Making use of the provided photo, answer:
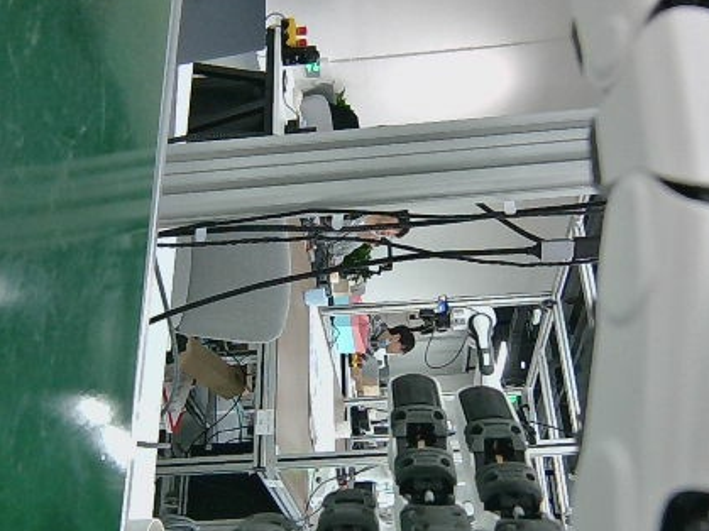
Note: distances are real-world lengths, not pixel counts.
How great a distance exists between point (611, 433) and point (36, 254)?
21.6 centimetres

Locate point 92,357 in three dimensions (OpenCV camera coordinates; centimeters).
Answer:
(-10.4, 3.6, 30.8)

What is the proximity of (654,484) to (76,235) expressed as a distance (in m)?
0.254

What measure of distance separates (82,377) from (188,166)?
32.1 centimetres

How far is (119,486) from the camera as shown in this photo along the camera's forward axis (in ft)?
1.078

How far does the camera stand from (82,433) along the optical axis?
0.292 metres

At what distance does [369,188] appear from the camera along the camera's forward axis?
1.892 feet

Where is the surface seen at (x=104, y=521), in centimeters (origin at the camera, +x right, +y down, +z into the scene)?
(-10.0, 10.2, 30.7)

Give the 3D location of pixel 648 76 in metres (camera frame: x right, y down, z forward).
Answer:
(0.040, -0.026, 0.110)

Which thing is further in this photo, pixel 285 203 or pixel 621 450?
pixel 285 203

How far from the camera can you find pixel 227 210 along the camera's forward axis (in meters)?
0.583

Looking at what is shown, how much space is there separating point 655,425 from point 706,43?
0.054m

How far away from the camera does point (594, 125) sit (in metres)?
0.119

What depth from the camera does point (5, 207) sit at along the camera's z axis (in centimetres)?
24.2

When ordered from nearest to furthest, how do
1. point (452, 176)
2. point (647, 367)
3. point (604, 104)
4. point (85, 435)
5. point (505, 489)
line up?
point (647, 367), point (604, 104), point (505, 489), point (85, 435), point (452, 176)

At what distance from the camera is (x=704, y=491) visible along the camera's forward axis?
0.294ft

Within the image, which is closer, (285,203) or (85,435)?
(85,435)

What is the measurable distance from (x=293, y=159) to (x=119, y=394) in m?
0.290

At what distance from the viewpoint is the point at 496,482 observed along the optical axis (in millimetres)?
227

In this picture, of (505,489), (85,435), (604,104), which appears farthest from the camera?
(85,435)

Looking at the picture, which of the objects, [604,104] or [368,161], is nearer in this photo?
[604,104]

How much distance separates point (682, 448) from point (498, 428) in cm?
17.2

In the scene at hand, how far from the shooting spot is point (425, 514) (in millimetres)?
223
